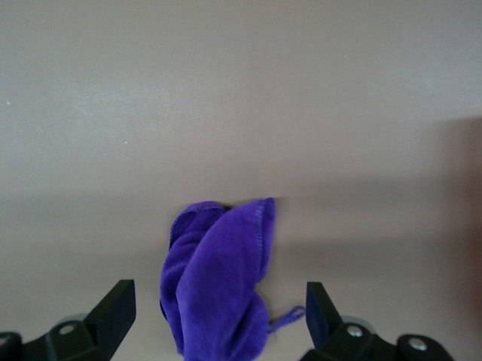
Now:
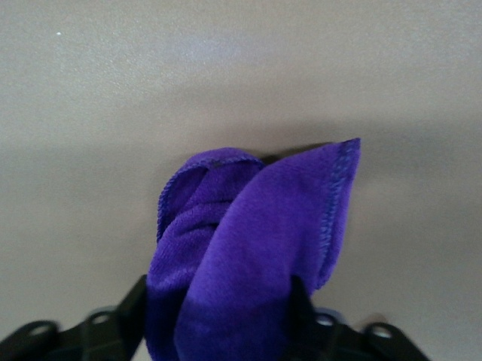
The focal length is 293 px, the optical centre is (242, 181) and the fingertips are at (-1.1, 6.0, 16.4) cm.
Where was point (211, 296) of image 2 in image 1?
[194, 277]
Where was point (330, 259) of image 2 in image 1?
[264, 262]
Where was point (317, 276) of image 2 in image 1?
[258, 272]
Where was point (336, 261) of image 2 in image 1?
[267, 264]
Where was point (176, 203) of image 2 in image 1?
[180, 229]
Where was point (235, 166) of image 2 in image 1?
[211, 211]
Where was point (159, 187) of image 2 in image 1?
[171, 220]
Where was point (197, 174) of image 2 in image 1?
[191, 214]
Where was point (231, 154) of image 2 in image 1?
[208, 205]
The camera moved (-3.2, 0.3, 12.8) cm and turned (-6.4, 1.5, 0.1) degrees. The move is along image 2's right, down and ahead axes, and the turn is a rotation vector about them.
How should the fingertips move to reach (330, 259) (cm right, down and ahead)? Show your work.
Same point in image 1: (264, 262)
Lens distortion: small
With the camera's turn undone = (264, 262) rotated by (6.4, -1.5, -0.1) degrees = (256, 228)
Disparity in x = 256 - 330 = -74 px
Pixels from centre = 256 - 242 = 14 px
Depth = (focal length * move right - pixels from centre * move ahead) / disparity = (293 * (-3.2) - 14 * 12.8) / (-74) = (-937.6 - 179.2) / (-74) = -1116.8 / (-74) = 15.1 cm
Right of the camera = (x - centre x) * depth / focal length = (330 - 242) * 15.1 / 293 = 4.5 cm
Down from the camera = (y - centre y) * depth / focal length = (259 - 181) * 15.1 / 293 = 4.0 cm
Offset = (right, down, depth) - fingertips = (4.5, 4.0, 15.1) - (-1.1, 6.0, 16.4) = (5.6, -2.0, -1.3) cm
Would closing now pinch that exact spot? no
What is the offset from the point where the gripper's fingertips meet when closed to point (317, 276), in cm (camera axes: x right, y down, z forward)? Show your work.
Same point in image 1: (258, 272)
Lens distortion: small
With the camera's turn undone = (258, 272) rotated by (6.4, -1.5, -0.1) degrees = (250, 237)
Disparity in x = 250 - 317 = -67 px
Pixels from centre = 250 - 242 = 8 px
Depth = (focal length * move right - pixels from centre * move ahead) / disparity = (293 * (-3.2) - 8 * 12.8) / (-67) = (-937.6 - 102.4) / (-67) = -1040 / (-67) = 15.5 cm
Right of the camera = (x - centre x) * depth / focal length = (317 - 242) * 15.5 / 293 = 4.0 cm
Down from the camera = (y - centre y) * depth / focal length = (276 - 181) * 15.5 / 293 = 5.0 cm
Offset = (right, down, depth) - fingertips = (4.0, 5.0, 15.5) - (-1.1, 6.0, 16.4) = (5.1, -1.0, -0.9) cm
Would closing now pinch that exact spot? no
